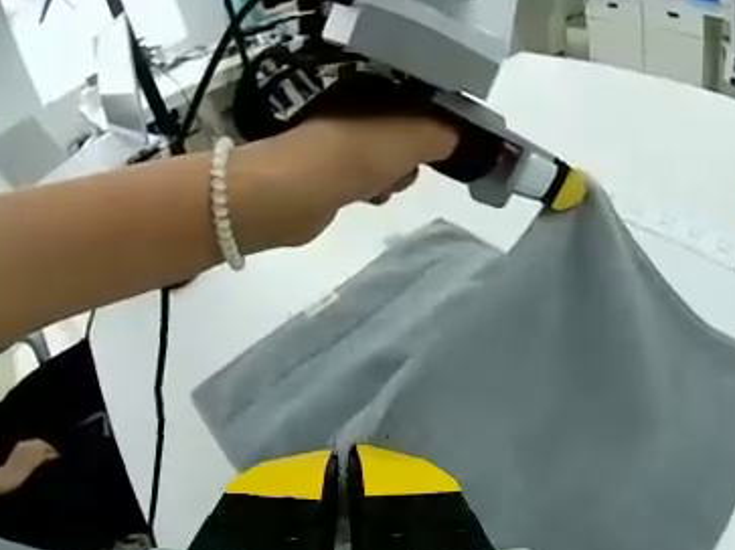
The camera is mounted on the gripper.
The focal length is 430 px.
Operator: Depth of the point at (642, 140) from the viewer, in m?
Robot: 0.558
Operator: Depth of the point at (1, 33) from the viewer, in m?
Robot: 2.549
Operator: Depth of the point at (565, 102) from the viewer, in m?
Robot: 0.711
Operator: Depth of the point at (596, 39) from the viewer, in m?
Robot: 2.164
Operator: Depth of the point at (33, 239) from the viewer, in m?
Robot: 0.116
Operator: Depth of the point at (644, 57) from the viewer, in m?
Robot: 1.952
